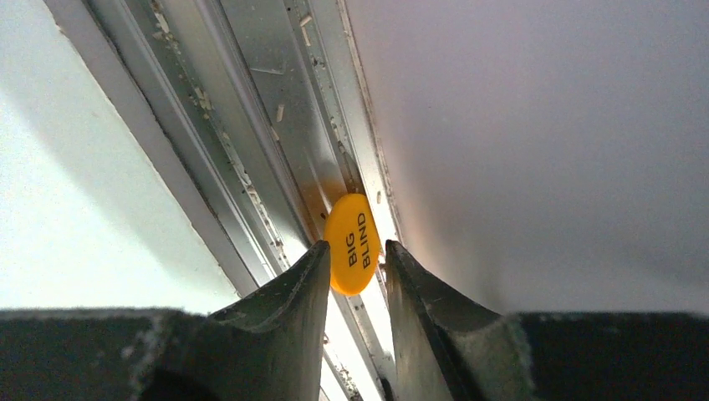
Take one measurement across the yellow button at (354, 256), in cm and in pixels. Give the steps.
True size: about 4.5 cm
Opposite edges: (346, 195), (359, 291)
Size in pixels = sqrt((359 - 346)^2 + (291 - 195)^2) = 97 px
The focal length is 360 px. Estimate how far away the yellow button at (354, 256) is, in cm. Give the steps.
Depth = focal length * true size / size in pixels = 360 * 4.5 / 97 = 16.7 cm
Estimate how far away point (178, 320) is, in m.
0.03
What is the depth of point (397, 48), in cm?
13.6
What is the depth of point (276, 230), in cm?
14.6
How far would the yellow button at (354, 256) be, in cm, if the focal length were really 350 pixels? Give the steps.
Depth = focal length * true size / size in pixels = 350 * 4.5 / 97 = 16.2 cm
